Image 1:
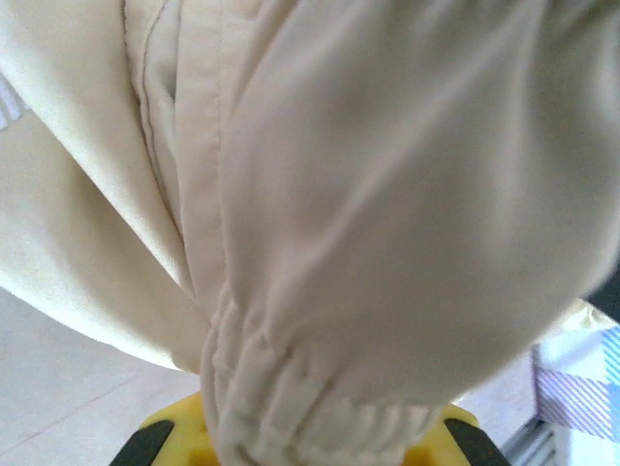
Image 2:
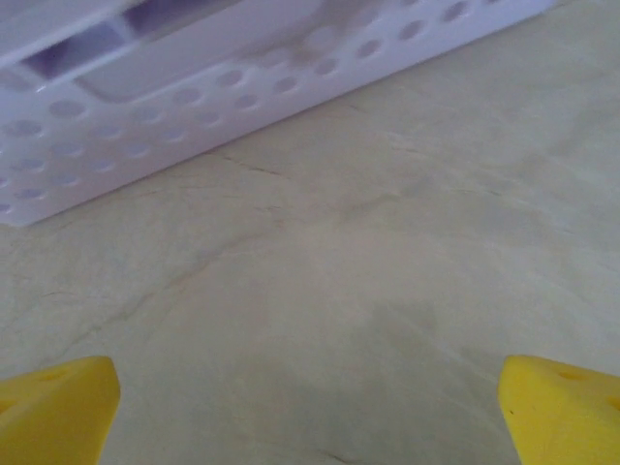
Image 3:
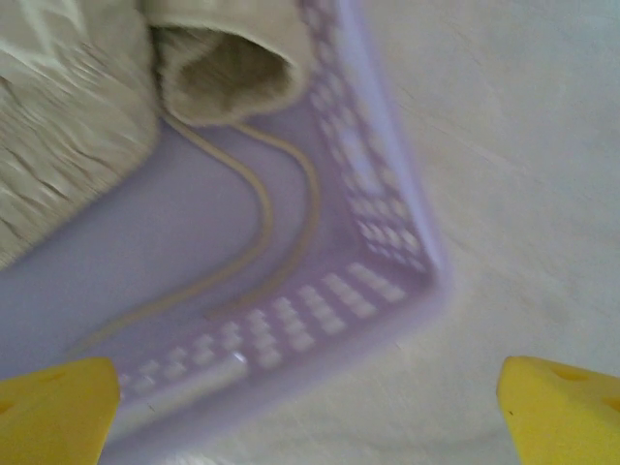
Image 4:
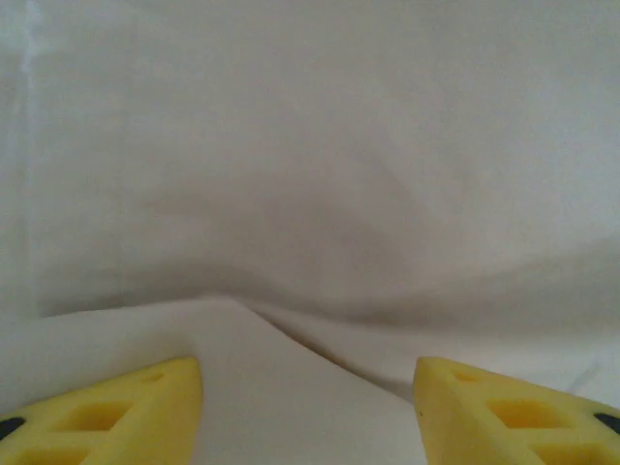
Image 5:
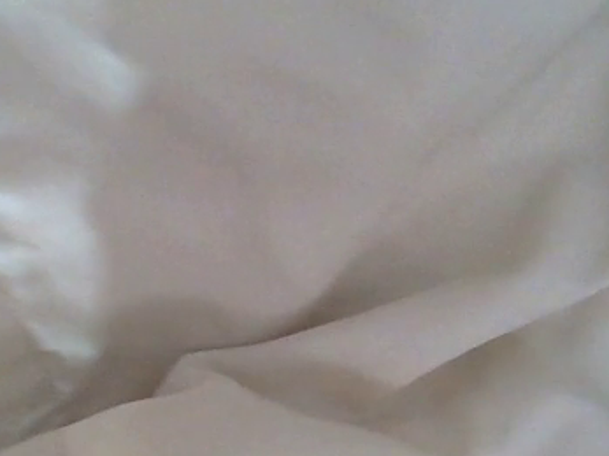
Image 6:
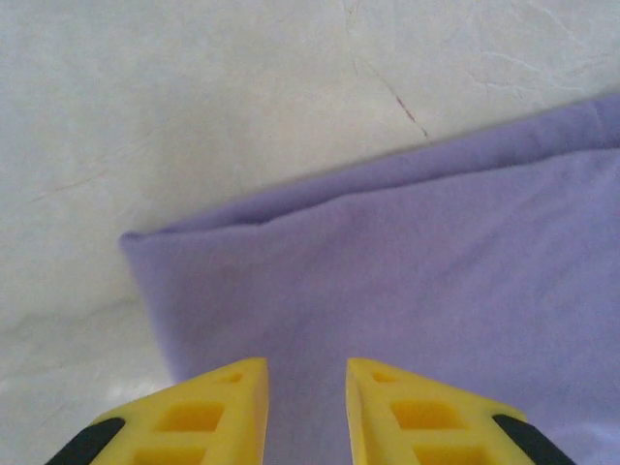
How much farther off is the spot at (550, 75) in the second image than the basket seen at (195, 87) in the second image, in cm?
2.1
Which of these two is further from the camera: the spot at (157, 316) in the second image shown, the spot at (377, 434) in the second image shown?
spot at (157, 316) in the second image shown
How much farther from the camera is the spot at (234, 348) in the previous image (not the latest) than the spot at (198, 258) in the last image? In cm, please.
3.6
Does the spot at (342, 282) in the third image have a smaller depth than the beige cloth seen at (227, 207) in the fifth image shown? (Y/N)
N
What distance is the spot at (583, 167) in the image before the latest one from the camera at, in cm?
18.2
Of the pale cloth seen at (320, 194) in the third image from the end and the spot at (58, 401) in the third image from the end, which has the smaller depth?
spot at (58, 401) in the third image from the end
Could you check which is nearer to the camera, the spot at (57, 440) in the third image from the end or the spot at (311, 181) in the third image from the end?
spot at (57, 440) in the third image from the end
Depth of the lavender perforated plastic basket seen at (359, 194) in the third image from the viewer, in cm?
20.9
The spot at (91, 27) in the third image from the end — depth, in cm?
8.7
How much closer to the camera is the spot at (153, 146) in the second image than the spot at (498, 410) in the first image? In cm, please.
36.2
